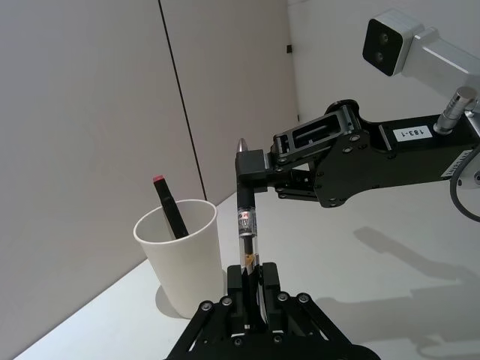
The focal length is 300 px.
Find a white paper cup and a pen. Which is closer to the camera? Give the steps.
White paper cup: at (185, 262), depth ≈ 28.8 cm
Pen: at (167, 200), depth ≈ 33.3 cm
Depths: 28.8 < 33.3
Closer: white paper cup
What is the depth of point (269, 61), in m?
0.67
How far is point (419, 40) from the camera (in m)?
0.24
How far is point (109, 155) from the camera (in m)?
0.39
